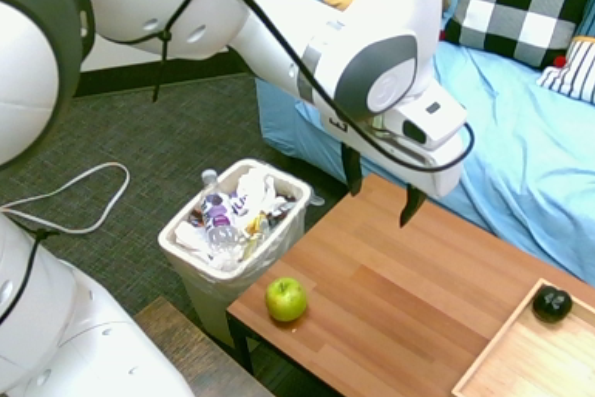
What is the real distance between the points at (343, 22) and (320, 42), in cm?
3.0
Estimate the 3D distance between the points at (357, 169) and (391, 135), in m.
0.11
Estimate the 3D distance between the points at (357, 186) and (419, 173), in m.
0.14
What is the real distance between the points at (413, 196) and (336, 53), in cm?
27.0
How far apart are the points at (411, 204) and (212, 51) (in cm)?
43.8
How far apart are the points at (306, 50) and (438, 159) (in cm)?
20.4
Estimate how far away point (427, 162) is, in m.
0.72
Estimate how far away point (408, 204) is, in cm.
79.8
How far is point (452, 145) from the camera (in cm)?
69.6
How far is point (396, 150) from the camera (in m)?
0.74
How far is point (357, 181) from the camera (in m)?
0.86
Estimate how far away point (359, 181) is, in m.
0.86
